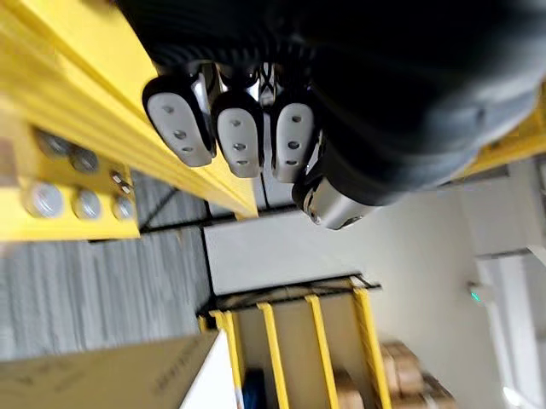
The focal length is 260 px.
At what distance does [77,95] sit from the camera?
151 millimetres

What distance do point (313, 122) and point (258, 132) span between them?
0.022 metres

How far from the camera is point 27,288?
0.761m

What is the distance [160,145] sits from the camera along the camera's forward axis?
232 mm

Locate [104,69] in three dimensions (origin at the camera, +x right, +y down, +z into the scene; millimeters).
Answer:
(-101, -82, 147)

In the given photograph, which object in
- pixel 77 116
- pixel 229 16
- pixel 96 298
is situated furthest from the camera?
pixel 96 298

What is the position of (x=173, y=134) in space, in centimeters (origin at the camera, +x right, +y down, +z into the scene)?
(-3.8, -2.8, 9.1)

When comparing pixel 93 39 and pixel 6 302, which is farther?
pixel 6 302

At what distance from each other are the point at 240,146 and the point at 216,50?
0.119ft

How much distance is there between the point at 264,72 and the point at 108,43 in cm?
11.3

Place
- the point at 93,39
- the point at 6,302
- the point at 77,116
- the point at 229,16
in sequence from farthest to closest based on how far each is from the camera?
the point at 6,302
the point at 77,116
the point at 93,39
the point at 229,16

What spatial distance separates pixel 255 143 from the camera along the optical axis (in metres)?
0.097

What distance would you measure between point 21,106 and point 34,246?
0.915m

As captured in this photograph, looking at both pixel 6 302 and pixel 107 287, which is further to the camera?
pixel 107 287

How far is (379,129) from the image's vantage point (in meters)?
0.063

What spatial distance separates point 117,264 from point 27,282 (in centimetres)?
44.2

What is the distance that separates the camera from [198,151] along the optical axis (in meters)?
0.102

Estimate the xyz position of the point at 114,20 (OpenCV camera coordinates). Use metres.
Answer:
(-0.097, -0.111, 0.148)

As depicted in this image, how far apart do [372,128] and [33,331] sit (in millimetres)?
1088

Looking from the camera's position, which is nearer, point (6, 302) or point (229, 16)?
point (229, 16)

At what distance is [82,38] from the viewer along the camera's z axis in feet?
0.418

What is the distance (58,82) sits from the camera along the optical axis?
138 millimetres

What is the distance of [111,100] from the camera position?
16.5 cm
